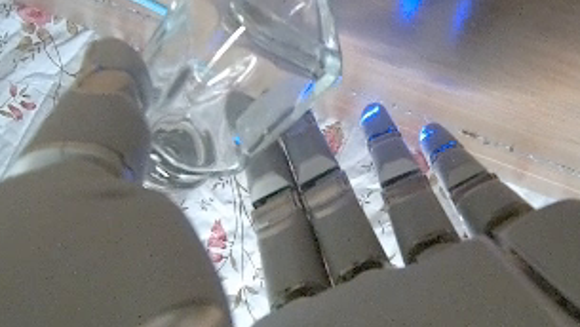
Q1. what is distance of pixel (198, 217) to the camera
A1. 60.7 centimetres

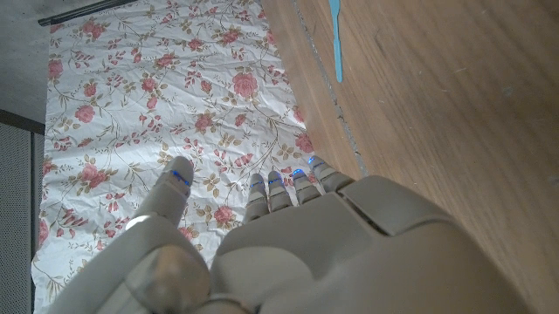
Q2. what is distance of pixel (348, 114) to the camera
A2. 28.5 centimetres

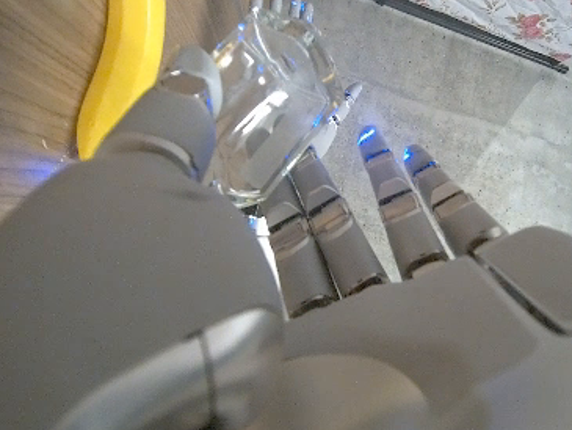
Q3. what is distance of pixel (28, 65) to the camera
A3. 22.5 centimetres

